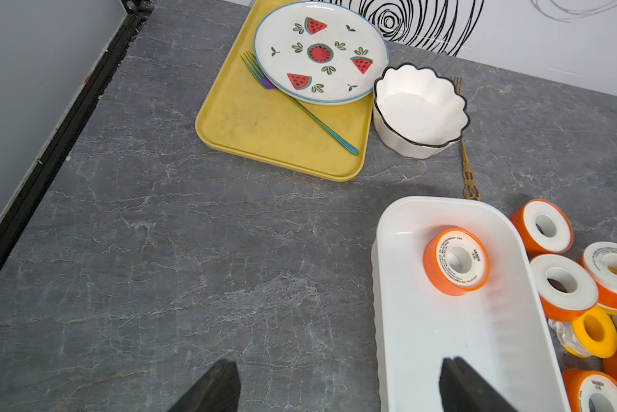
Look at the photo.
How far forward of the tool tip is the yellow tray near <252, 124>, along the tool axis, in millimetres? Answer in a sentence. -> Depth-wise, along the approach, the yellow tray near <252, 124> lies in front of the fingers by 324 mm.
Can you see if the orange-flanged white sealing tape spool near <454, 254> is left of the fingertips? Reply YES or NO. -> NO.
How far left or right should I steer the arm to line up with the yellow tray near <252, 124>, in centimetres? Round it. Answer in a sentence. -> The side-to-side move that centers the gripper on the yellow tray near <252, 124> is 12 cm to the left.
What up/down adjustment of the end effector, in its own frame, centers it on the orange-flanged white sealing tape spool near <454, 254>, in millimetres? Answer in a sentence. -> For the arm to point straight at the orange-flanged white sealing tape spool near <454, 254>, its up/down shift in the gripper frame is 105 mm down.
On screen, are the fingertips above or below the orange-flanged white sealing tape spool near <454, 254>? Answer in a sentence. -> In the photo, the fingertips are below the orange-flanged white sealing tape spool near <454, 254>.
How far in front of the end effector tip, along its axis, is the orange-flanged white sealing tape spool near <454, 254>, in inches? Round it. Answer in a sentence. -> To be level with the orange-flanged white sealing tape spool near <454, 254>, the gripper must still advance 8 in.
